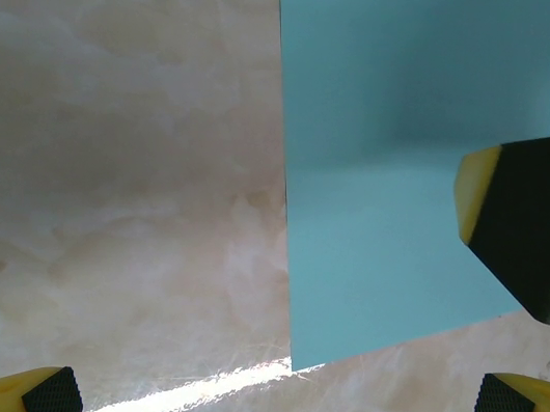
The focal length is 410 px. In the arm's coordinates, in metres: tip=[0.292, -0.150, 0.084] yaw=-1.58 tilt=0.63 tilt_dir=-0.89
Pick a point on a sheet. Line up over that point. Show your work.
Sheet: at (395, 218)
Spot straight below the gripper: (184, 319)
Gap right in the picture ≈ 0.106 m
Gap up in the picture ≈ 0.039 m
Picture right, in the arm's axes = (cos(yaw), sin(yaw)) = (cos(-1.58), sin(-1.58)) = (-0.009, -1.000)
Picture up, in the arm's axes = (-sin(yaw), cos(yaw)) = (1.000, -0.009)
Move = gap right * picture right + gap up * picture up = 0.106 * (-0.009, -1.000) + 0.039 * (1.000, -0.009) = (0.038, -0.106) m
Target = tip + move = (0.292, -0.150) + (0.038, -0.106) = (0.330, -0.256) m
Length of the move = sqrt(0.038^2 + (-0.106)^2) = 0.113 m
Lined up to begin with (within 0.02 m)? 0.113 >= 0.02, so no
